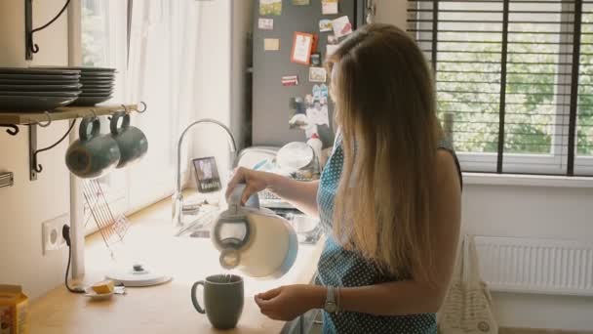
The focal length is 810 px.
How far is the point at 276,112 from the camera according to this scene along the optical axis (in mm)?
3877

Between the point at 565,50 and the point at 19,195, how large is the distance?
3204mm

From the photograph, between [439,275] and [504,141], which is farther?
[504,141]

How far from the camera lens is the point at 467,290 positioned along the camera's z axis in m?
3.99

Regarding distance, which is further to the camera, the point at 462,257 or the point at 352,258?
the point at 462,257

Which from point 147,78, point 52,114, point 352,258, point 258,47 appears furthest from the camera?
point 258,47

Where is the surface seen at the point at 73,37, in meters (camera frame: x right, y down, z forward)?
(-0.55, -0.32, 2.00)

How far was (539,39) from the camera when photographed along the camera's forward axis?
4.21 m

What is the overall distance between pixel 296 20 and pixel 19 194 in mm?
2228

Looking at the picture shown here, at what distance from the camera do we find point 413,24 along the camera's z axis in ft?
14.0

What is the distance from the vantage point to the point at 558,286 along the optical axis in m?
4.13

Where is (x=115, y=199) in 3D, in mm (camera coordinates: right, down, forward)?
(-653, 118, 2908)

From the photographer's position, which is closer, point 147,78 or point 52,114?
point 52,114

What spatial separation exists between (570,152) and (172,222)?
2298mm

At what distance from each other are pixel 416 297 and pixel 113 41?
168cm

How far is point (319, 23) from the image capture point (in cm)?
378

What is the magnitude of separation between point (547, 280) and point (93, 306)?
2.88 m

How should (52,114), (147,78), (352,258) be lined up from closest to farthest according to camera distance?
(52,114), (352,258), (147,78)

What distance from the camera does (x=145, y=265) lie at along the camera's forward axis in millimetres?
2221

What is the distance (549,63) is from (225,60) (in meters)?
1.70

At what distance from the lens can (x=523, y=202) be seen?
164 inches

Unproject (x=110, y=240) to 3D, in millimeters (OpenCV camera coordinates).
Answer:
(-574, 227, 2490)

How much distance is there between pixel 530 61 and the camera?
423 cm
